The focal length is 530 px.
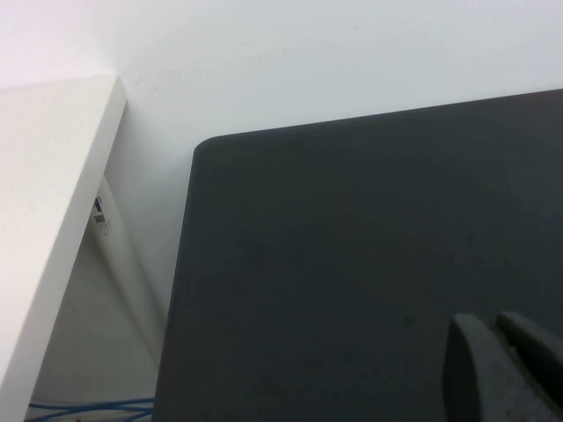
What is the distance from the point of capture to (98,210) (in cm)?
62.0

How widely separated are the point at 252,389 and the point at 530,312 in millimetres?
214

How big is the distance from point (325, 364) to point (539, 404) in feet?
1.04

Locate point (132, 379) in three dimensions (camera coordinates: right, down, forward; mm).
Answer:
(-236, 256, 843)

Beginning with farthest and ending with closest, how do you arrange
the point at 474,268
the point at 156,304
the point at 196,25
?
the point at 156,304, the point at 196,25, the point at 474,268

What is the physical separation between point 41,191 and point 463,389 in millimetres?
466

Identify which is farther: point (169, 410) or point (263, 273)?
point (263, 273)

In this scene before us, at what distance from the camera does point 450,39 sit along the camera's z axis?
1.914ft

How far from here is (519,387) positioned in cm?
8.3

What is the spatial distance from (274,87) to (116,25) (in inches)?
7.03

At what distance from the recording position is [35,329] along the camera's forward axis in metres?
0.40

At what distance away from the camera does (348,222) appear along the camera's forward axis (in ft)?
1.65

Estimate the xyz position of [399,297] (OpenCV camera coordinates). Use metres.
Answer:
(0.092, 0.065, 0.425)

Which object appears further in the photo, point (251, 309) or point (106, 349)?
point (106, 349)

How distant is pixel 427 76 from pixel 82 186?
15.32 inches

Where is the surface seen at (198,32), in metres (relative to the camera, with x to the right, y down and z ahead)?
(-0.090, -0.194, 0.569)

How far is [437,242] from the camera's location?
47.3 cm

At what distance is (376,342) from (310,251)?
11.1 centimetres

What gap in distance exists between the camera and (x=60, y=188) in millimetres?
490

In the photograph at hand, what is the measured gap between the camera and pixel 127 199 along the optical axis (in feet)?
2.28

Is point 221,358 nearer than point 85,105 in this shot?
Yes

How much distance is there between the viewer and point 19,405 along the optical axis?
0.37 metres

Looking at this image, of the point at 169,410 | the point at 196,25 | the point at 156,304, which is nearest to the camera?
the point at 169,410
